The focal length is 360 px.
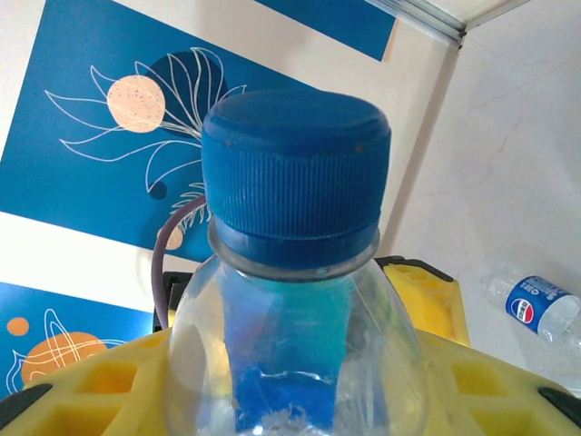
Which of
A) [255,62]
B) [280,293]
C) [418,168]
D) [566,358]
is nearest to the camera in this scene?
[280,293]

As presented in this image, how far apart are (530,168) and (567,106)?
90 mm

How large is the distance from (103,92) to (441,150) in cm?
64.1

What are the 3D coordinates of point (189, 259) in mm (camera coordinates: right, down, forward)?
(-196, 81, 703)

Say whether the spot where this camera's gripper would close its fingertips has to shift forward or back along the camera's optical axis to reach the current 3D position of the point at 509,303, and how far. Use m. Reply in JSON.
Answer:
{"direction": "forward", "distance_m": 0.312}

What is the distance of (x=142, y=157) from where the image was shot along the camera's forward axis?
2.193 feet

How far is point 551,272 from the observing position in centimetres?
42.9

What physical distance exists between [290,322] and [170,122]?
67.9 cm

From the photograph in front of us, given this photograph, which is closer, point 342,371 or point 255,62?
point 342,371

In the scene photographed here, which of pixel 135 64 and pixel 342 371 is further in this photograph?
pixel 135 64

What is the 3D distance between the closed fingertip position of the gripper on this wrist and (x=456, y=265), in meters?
0.552

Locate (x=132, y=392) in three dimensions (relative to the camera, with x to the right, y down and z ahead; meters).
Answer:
(-0.027, 0.031, 0.062)

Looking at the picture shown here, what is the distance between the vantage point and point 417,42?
2.555 feet

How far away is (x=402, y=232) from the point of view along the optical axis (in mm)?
732

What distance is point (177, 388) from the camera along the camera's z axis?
7.0 cm

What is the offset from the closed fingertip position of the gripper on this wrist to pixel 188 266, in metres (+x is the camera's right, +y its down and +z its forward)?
(-0.200, 0.062, 0.611)

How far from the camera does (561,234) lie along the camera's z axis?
0.432m

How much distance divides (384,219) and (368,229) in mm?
787

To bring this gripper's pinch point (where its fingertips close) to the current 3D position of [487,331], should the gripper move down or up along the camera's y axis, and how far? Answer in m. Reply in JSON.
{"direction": "down", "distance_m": 0.122}

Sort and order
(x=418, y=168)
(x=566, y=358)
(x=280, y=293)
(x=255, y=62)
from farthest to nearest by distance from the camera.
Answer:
(x=418, y=168) → (x=255, y=62) → (x=566, y=358) → (x=280, y=293)

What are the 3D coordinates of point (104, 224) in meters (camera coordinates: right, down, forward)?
(-0.347, 0.013, 0.670)

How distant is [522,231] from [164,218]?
59.9 centimetres

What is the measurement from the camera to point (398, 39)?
76.7cm

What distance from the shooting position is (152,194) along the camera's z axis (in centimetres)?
68.1

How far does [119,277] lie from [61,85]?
0.362 m

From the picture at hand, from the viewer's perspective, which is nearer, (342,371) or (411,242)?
(342,371)

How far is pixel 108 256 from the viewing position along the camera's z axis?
2.233ft
